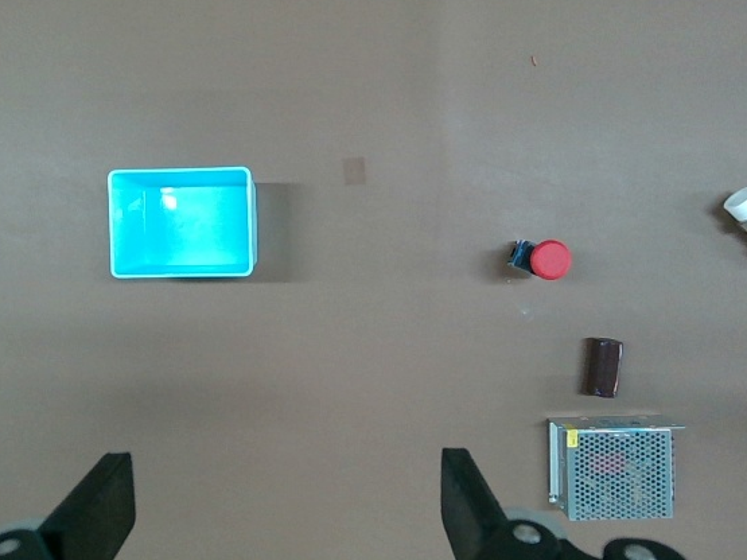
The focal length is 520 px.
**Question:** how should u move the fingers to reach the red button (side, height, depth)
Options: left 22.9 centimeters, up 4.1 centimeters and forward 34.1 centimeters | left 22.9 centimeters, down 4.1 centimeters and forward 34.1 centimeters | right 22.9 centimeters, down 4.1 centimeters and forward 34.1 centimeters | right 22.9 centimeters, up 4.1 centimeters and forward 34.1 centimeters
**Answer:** right 22.9 centimeters, up 4.1 centimeters and forward 34.1 centimeters

